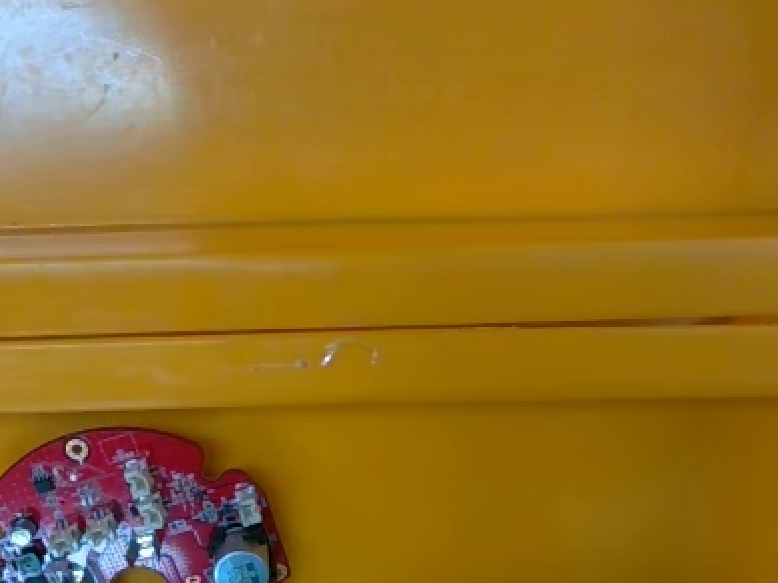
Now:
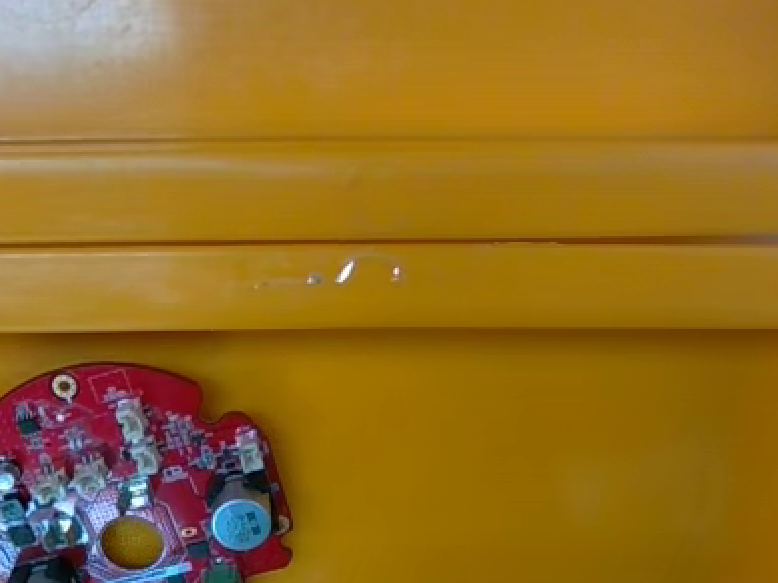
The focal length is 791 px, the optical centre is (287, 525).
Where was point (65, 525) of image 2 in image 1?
[78, 576]
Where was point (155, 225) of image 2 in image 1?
[157, 318]
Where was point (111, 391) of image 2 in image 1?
[119, 453]
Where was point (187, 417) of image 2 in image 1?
[190, 475]
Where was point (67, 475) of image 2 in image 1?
[79, 530]
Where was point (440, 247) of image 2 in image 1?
[412, 332]
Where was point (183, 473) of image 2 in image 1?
[187, 526]
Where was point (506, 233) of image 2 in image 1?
[470, 319]
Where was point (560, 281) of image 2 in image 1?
[521, 359]
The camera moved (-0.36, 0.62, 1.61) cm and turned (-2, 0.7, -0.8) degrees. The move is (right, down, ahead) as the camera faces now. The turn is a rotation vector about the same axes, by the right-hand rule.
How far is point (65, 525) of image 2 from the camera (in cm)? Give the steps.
In image 1: (78, 576)
Lens distortion: small
Corrected for the turn = (78, 576) rotated by (2, -0.7, 0.8) degrees = (67, 545)
Parallax in y = 545 - 525 = 20 px
Pixels from centre = 545 - 525 = 20 px
Depth = (focal length * move down - pixels from centre * move ahead) / parallax = (791 * 0.62 - 20 * 1.61) / 20 = (490.42 - 32.2) / 20 = 458.22 / 20 = 22.9 cm
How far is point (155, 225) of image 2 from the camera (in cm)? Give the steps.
In image 1: (157, 318)
Lens distortion: small
Corrected for the turn = (157, 318) rotated by (2, -0.7, 0.8) degrees = (149, 286)
Parallax in y = 286 - 225 = 61 px
Pixels from centre = 286 - 525 = -239 px
Depth = (focal length * move down - pixels from centre * move ahead) / parallax = (791 * 0.62 - (-239) * 1.61) / 61 = (490.42 - (-384.79)) / 61 = 875.21 / 61 = 14.3 cm
